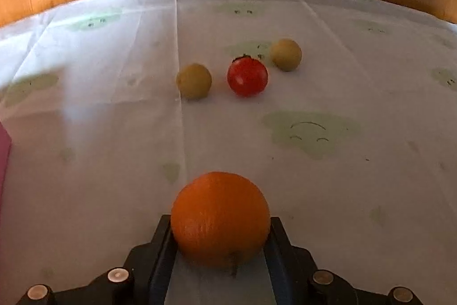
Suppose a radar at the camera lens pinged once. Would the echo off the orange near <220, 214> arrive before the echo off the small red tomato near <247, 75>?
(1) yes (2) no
(1)

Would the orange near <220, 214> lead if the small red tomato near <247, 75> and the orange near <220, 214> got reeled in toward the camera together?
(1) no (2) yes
(2)

